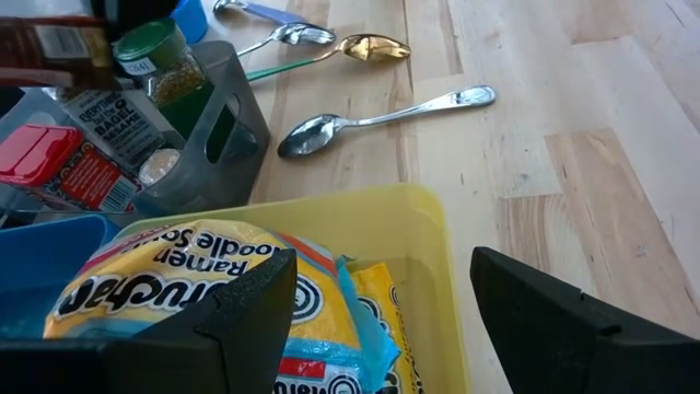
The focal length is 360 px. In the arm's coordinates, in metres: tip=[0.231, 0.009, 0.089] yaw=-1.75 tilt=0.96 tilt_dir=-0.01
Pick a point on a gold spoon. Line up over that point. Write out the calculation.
Gold spoon: at (372, 48)
Going straight down, the gripper lands at: (418, 339)
Gap right in the image ≈ -0.015 m
Gap up in the image ≈ 0.256 m
Image right, in the arm's axes = (cos(yaw), sin(yaw)) = (cos(-1.75), sin(-1.75)) = (-0.178, -0.984)
Image up, in the arm's axes = (-sin(yaw), cos(yaw)) = (0.984, -0.178)
Move = gap right · image right + gap up · image up = -0.015 · (-0.178, -0.984) + 0.256 · (0.984, -0.178) = (0.255, -0.031) m
Target = tip + move = (0.231, 0.009) + (0.255, -0.031) = (0.486, -0.022) m
Length of the move = √(0.255² + (-0.031)²) = 0.257 m
Lined up before the move (within 0.02 m)? 0.257 ≥ 0.02, so no
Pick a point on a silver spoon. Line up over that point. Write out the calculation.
Silver spoon: at (377, 118)
Going straight down, the gripper lands at: (418, 339)
Gap right in the image ≈ -0.015 m
Gap up in the image ≈ 0.172 m
Image right, in the arm's axes = (cos(yaw), sin(yaw)) = (cos(-1.75), sin(-1.75)) = (-0.178, -0.984)
Image up, in the arm's axes = (-sin(yaw), cos(yaw)) = (0.984, -0.178)
Move = gap right · image right + gap up · image up = -0.015 · (-0.178, -0.984) + 0.172 · (0.984, -0.178) = (0.172, -0.016) m
Target = tip + move = (0.231, 0.009) + (0.172, -0.016) = (0.403, -0.007) m
Length of the move = √(0.172² + (-0.016)²) = 0.173 m
Lined up before the move (within 0.02 m)? 0.173 ≥ 0.02, so no
